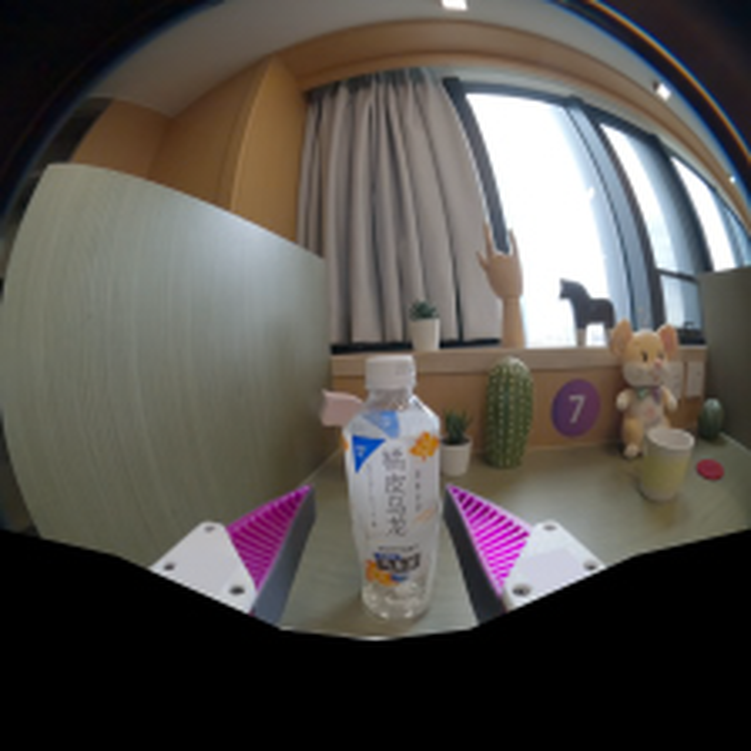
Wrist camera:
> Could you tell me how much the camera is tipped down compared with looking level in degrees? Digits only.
7
